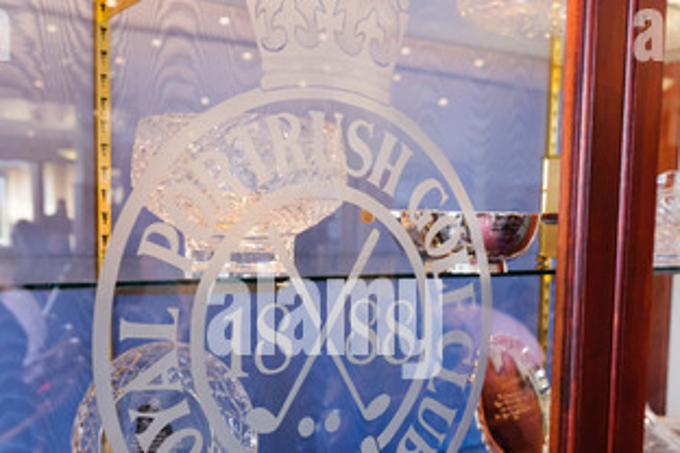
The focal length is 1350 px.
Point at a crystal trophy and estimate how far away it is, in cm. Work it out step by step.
Pixel: (249, 186)
Edges: (131, 170), (338, 201)
Size in the image = sqrt((338 - 131)^2 + (201 - 170)^2) = 209 px
Real size: about 24.0 cm
Distance from the camera = focal length * real size / size in the image = 1350 * 24.0 / 209 = 155.0 cm
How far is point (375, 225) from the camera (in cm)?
165.5
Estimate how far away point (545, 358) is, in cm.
182.8
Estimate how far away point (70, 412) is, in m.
1.544
